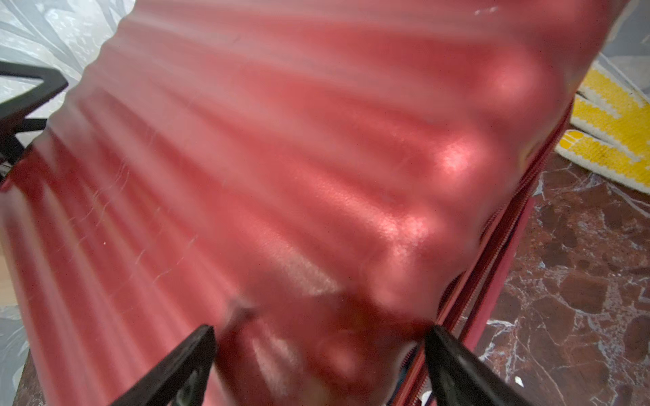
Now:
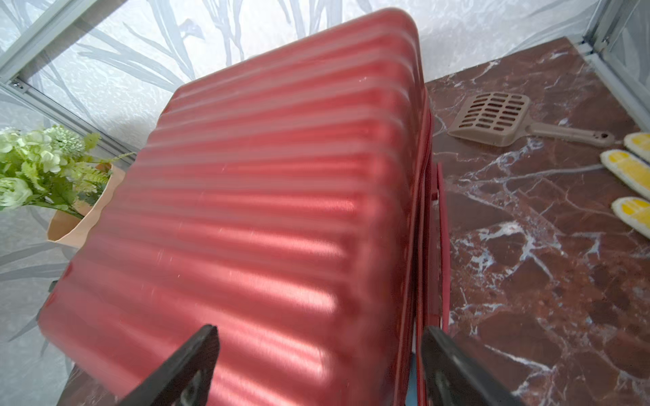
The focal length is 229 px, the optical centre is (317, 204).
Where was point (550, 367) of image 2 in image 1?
[513, 322]
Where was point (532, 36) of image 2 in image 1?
out of view
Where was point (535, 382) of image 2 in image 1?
[500, 340]
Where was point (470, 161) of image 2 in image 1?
hidden
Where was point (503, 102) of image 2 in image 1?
hidden
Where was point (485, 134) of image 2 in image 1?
hidden
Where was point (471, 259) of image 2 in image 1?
hidden
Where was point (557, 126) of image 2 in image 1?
hidden
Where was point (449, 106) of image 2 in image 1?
hidden
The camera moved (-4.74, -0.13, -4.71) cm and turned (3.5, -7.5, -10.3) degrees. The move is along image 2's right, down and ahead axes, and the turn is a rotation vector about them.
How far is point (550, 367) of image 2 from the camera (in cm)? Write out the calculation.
Match in image 1: (513, 322)
Lens distortion: small, but non-square pixels can throw off triangulation
Estimated depth ≈ 24.5 cm
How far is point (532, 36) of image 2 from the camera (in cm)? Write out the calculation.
Match in image 1: out of view, so can't triangulate
Estimated depth ≈ 43.2 cm
